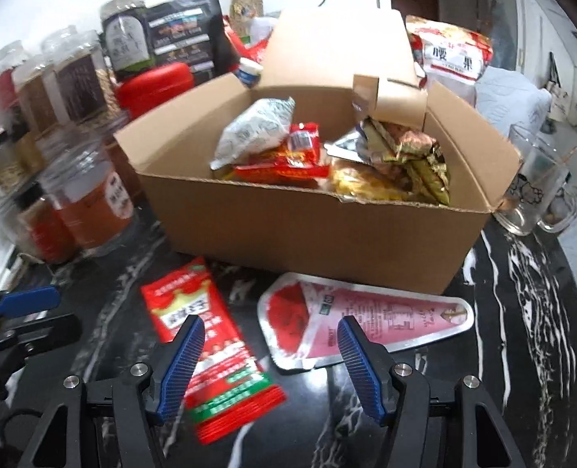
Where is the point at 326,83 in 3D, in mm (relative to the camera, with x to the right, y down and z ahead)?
(53, -201, 289)

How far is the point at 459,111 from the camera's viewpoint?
6.41 inches

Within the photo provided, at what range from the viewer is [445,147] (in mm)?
188

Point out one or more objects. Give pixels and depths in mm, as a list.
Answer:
- brown cardboard box (297,235): 150 mm
- red foil snack packet (211,353): 139 mm

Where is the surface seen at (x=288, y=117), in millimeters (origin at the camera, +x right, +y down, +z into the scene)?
(2, -136, 271)

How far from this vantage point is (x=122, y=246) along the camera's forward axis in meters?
0.229

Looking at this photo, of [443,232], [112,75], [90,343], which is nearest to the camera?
[443,232]

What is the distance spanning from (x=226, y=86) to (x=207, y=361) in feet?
0.991

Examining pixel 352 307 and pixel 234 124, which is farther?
pixel 234 124

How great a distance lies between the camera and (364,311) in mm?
156

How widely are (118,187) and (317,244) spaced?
0.698ft

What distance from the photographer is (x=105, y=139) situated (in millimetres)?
211

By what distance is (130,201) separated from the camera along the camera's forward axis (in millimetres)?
245

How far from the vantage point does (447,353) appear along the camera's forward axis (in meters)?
0.135

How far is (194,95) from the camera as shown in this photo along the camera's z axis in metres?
0.226

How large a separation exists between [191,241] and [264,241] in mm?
70

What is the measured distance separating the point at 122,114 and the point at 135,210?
119 mm

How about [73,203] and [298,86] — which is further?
[298,86]
